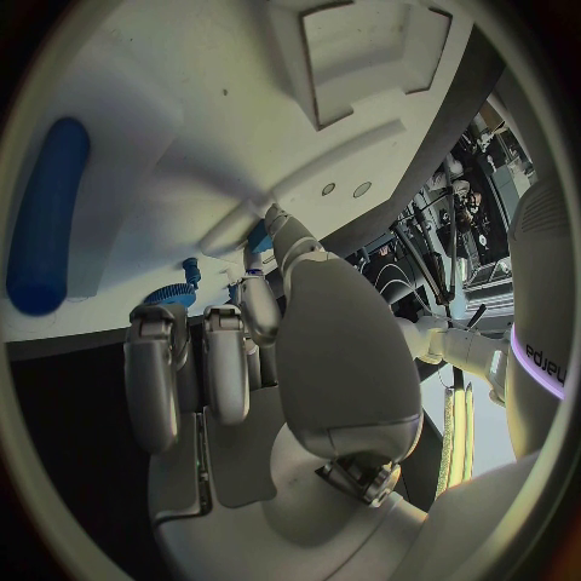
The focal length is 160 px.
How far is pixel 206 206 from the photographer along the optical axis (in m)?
0.090

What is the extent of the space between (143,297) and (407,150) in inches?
11.42

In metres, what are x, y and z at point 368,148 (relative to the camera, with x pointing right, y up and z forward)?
(0.060, 0.083, 0.093)

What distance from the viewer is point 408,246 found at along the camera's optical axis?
0.500 metres

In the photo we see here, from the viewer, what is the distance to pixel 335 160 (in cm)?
9.7

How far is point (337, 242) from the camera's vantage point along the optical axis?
0.331 m

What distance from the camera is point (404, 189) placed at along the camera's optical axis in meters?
0.230

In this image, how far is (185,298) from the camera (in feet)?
0.519

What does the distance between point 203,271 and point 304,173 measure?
126mm

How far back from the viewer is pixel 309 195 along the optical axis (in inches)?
4.70

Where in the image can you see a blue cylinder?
(47, 214)

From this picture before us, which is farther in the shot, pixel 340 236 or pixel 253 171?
pixel 340 236

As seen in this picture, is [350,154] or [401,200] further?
[401,200]

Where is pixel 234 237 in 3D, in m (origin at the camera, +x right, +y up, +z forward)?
(-0.042, 0.033, 0.123)

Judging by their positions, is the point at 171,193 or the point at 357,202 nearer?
the point at 171,193

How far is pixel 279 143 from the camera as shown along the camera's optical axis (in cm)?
7.7

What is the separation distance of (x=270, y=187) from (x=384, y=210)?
29.4 centimetres
